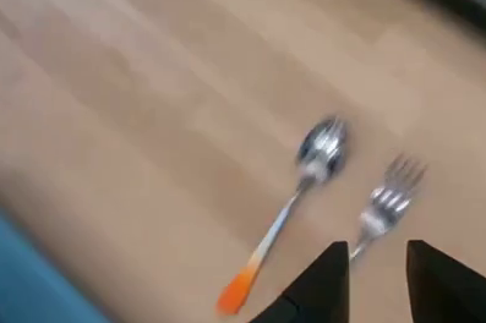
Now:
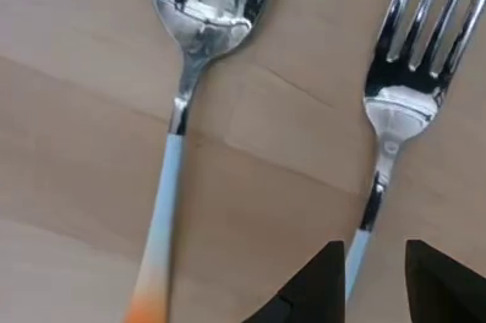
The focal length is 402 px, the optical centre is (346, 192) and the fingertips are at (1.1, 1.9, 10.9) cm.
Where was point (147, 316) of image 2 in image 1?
[240, 285]
